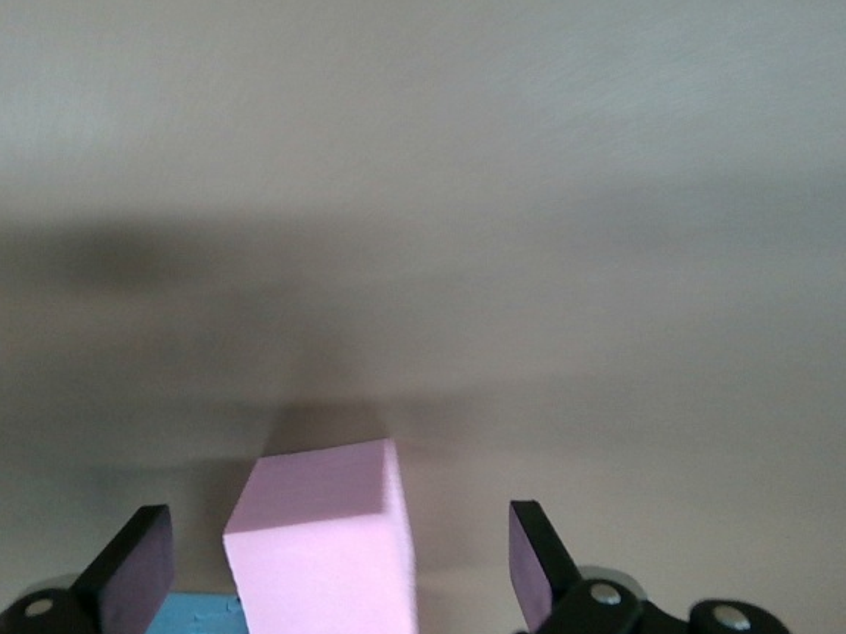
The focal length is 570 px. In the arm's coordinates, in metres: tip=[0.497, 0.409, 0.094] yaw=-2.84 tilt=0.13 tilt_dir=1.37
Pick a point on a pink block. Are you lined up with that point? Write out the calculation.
Pink block: at (318, 531)
Spot straight below the gripper: (364, 394)
Error right in the picture ≈ -0.011 m
Error up in the picture ≈ -0.023 m
Picture right, in the arm's axes = (cos(yaw), sin(yaw)) = (cos(-2.84), sin(-2.84)) = (-0.955, -0.297)
Picture up, in the arm's axes = (-sin(yaw), cos(yaw)) = (0.297, -0.955)
Move = error right × picture right + error up × picture up = -0.011 × (-0.955, -0.297) + (-0.023) × (0.297, -0.955) = (0.004, 0.025) m
Target = tip + move = (0.497, 0.409) + (0.004, 0.025) = (0.501, 0.434) m
Distance to move = √(0.004² + 0.025²) = 0.025 m
Lined up (within 0.02 m)? 0.025 ≥ 0.02, so no
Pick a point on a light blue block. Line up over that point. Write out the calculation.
Light blue block: at (193, 625)
Spot straight below the gripper: (364, 394)
Error right in the picture ≈ -0.085 m
Error up in the picture ≈ -0.117 m
Picture right, in the arm's axes = (cos(yaw), sin(yaw)) = (cos(-2.84), sin(-2.84)) = (-0.955, -0.297)
Picture up, in the arm's axes = (-sin(yaw), cos(yaw)) = (0.297, -0.955)
Move = error right × picture right + error up × picture up = -0.085 × (-0.955, -0.297) + (-0.117) × (0.297, -0.955) = (0.046, 0.137) m
Target = tip + move = (0.497, 0.409) + (0.046, 0.137) = (0.543, 0.546) m
Distance to move = √(0.046² + 0.137²) = 0.145 m
Lined up before the move (within 0.02 m)? 0.145 ≥ 0.02, so no
